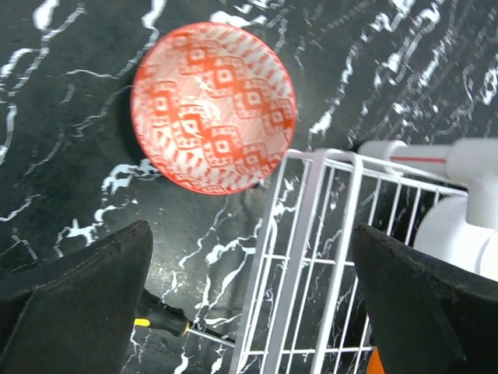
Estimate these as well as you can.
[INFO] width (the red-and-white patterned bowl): 12 centimeters
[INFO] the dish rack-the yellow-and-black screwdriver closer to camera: The yellow-and-black screwdriver
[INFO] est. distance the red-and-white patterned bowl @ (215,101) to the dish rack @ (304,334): 25 centimeters
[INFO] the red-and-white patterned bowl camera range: 28 centimeters
